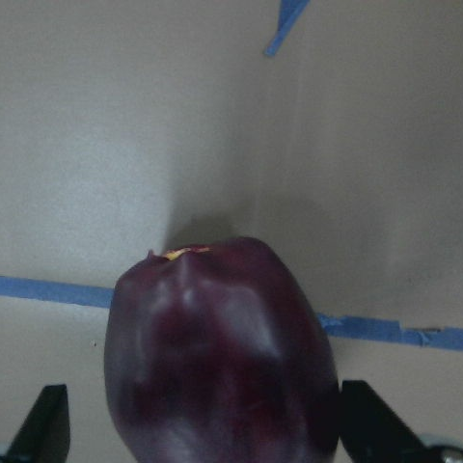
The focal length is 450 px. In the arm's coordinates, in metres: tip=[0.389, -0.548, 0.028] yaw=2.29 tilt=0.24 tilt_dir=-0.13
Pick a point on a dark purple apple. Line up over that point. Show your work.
Dark purple apple: pixel (221, 371)
Going straight down, the gripper lands at: (210, 345)
Gap right in the image ≈ 0.009 m
Gap up in the image ≈ 0.028 m, ignoring height (the point only appears below the landing spot because of the viewpoint)
Image right, in the arm's axes = (cos(yaw), sin(yaw)) = (cos(2.29), sin(2.29)) = (-0.659, 0.752)
Image up, in the arm's axes = (-sin(yaw), cos(yaw)) = (-0.752, -0.659)
Move = gap right * image right + gap up * image up = 0.009 * (-0.659, 0.752) + 0.028 * (-0.752, -0.659) = (-0.027, -0.012) m
Goal = tip + move = (0.389, -0.548) + (-0.027, -0.012) = (0.362, -0.560) m
Distance to move = sqrt((-0.027)^2 + (-0.012)^2) = 0.030 m
Lined up already (within 0.02 m)? 0.030 >= 0.02, so no
